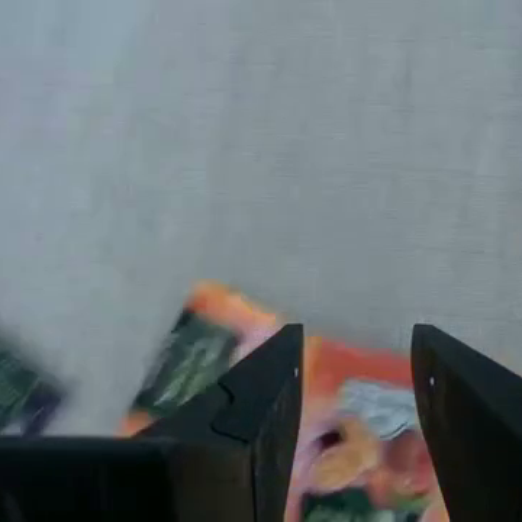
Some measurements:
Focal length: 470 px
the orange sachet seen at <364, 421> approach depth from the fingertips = 5.9 cm
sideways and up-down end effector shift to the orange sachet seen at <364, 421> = right: 1.4 cm and down: 6.7 cm
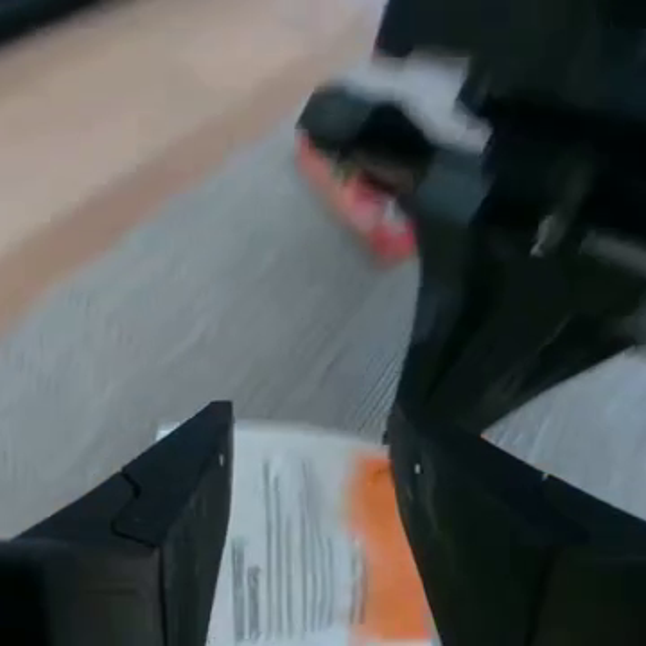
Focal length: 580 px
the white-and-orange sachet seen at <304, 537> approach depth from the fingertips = 5.7 cm
